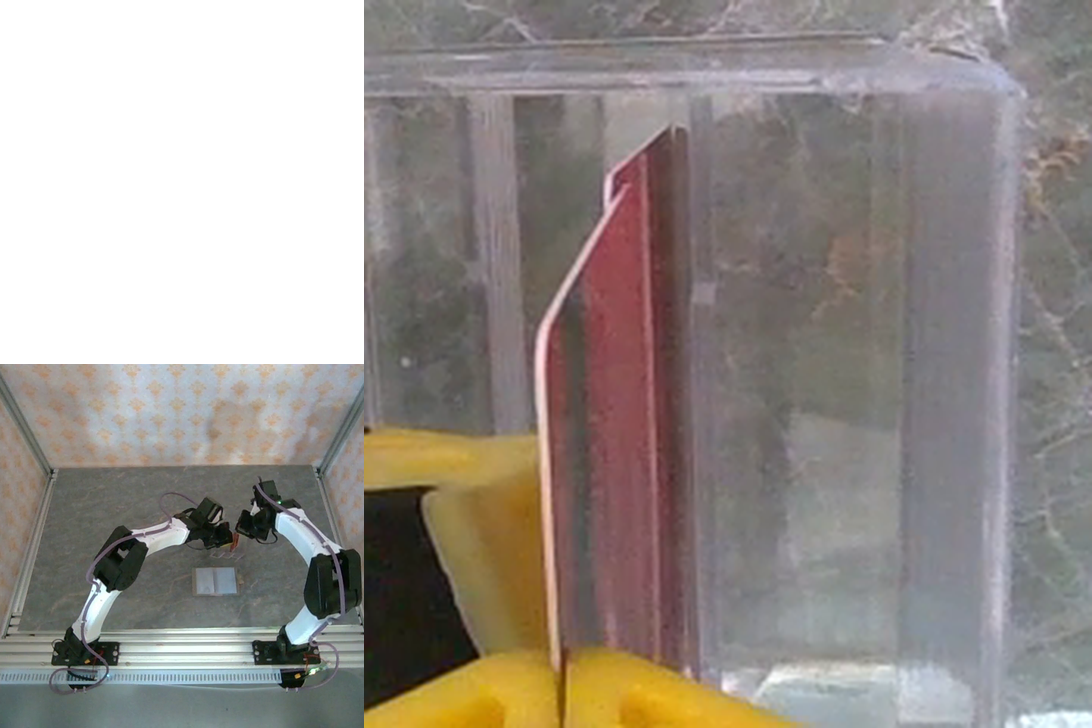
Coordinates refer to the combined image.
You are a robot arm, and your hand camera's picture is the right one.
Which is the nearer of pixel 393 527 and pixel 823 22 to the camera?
pixel 393 527

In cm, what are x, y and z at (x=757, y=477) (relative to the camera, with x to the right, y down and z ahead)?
(0.4, 1.8, 20.6)

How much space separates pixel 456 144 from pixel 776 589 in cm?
9.3

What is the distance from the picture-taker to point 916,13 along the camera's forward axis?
17.9cm

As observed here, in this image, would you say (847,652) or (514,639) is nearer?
(514,639)

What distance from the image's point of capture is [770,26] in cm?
18.5

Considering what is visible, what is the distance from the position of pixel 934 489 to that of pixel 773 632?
0.123ft

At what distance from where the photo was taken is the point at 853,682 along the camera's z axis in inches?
8.28

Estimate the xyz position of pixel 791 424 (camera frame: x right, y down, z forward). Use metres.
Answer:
(0.010, 0.009, 0.202)

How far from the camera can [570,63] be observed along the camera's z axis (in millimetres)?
195

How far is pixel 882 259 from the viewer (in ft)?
0.628

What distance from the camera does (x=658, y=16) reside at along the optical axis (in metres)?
0.189

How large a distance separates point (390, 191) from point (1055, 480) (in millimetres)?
120

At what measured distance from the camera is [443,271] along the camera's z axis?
0.212 m

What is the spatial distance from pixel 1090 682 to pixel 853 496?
0.147 feet

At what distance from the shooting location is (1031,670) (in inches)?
7.98

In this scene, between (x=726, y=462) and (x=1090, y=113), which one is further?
(x=726, y=462)
